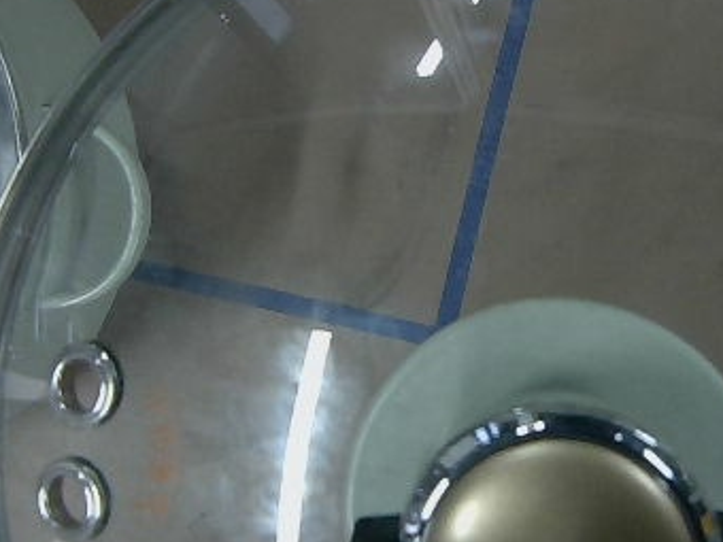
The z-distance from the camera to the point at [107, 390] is 8.8 inches.
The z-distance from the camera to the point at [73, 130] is 8.0 inches.
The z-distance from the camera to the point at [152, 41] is 8.0 inches.
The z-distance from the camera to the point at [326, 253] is 16.5 inches.
